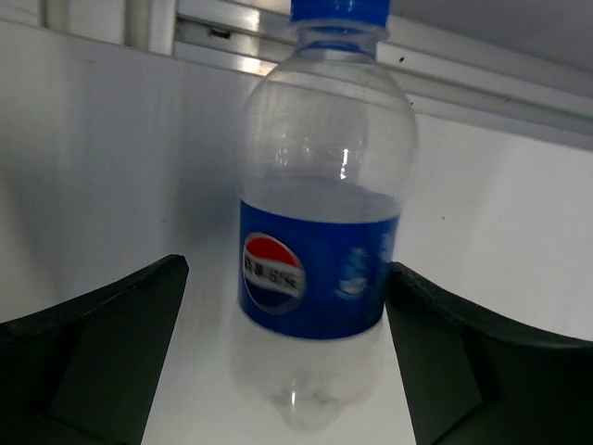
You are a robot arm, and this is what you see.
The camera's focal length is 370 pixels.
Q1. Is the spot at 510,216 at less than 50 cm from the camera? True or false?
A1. true

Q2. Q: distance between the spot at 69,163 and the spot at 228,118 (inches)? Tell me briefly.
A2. The spot at 69,163 and the spot at 228,118 sit about 2.5 in from each other.

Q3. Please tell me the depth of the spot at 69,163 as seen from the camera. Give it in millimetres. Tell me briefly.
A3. Along the camera's viewing axis, the spot at 69,163 is 141 mm out.

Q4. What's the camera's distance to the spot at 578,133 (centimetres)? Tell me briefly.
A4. From the viewpoint of this photo, the spot at 578,133 is 20.9 cm away.

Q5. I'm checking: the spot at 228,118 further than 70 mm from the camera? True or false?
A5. true

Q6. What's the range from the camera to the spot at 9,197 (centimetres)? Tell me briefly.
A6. The range from the camera to the spot at 9,197 is 14.0 cm.

